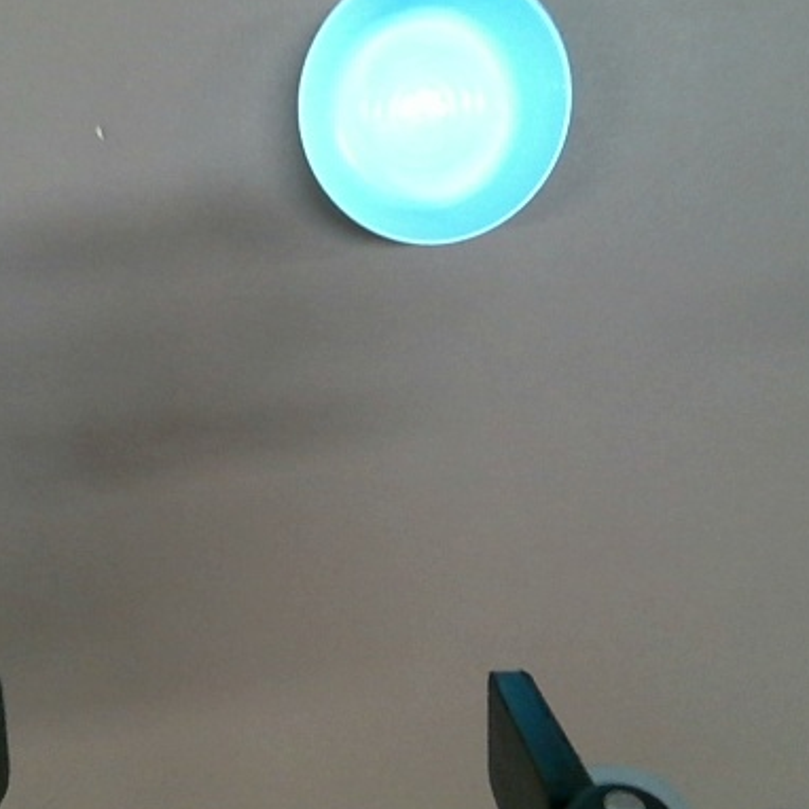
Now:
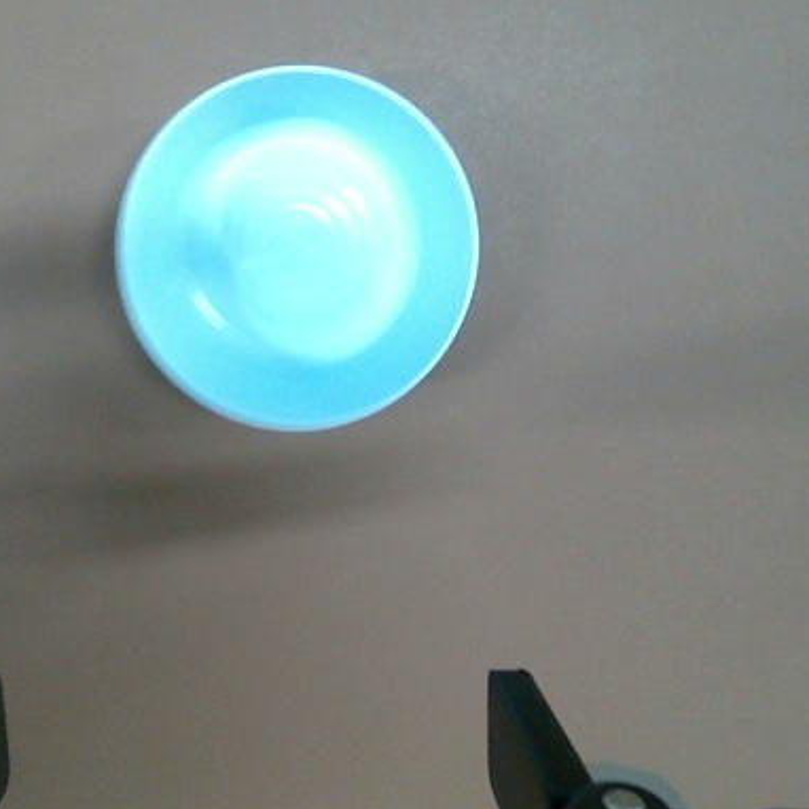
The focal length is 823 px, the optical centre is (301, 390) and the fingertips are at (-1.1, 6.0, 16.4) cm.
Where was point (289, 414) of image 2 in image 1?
[405, 236]
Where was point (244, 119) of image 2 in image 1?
[389, 6]
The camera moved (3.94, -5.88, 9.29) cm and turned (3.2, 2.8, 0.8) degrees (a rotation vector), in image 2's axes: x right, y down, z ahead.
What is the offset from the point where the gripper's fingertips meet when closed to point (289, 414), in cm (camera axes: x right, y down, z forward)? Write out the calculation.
In image 1: (405, 236)
Lens distortion: small
Corrected for the turn = (405, 236) rotated by (-3.2, -2.8, -0.8) degrees = (362, 283)
Disparity in y = 283 - 414 = -131 px
Pixels from centre = 283 - 390 = -107 px
Depth = (focal length * move down - pixels from centre * move ahead) / disparity = (823 * (-5.88) - (-107) * 9.29) / (-131) = (-4839.24 - (-994.03)) / (-131) = -3845.21 / (-131) = 29.4 cm
Right of the camera = (x - centre x) * depth / focal length = (289 - 301) * 29.4 / 823 = -0.4 cm
Down from the camera = (y - centre y) * depth / focal length = (414 - 390) * 29.4 / 823 = 0.9 cm
From the fingertips = (right, down, depth) - fingertips = (-0.4, 0.9, 29.4) - (-1.1, 6.0, 16.4) = (0.7, -5.1, 13.0) cm
Would the fingertips close on that exact spot? no
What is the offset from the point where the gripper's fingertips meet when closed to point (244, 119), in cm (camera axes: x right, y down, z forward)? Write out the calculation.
In image 1: (389, 6)
Lens distortion: small
Corrected for the turn = (389, 6) rotated by (-3.2, -2.8, -0.8) degrees = (342, 61)
Disparity in x = 342 - 244 = 98 px
Pixels from centre = 342 - 301 = 41 px
Depth = (focal length * move right - pixels from centre * move ahead) / disparity = (823 * 3.94 - 41 * 9.29) / 98 = (3242.62 - 380.89) / 98 = 2861.73 / 98 = 29.2 cm
Right of the camera = (x - centre x) * depth / focal length = (244 - 301) * 29.2 / 823 = -2.0 cm
Down from the camera = (y - centre y) * depth / focal length = (119 - 390) * 29.2 / 823 = -9.6 cm
From the fingertips = (right, down, depth) - fingertips = (-2.0, -9.6, 29.2) - (-1.1, 6.0, 16.4) = (-0.9, -15.6, 12.8) cm
Would the fingertips close on that exact spot? no
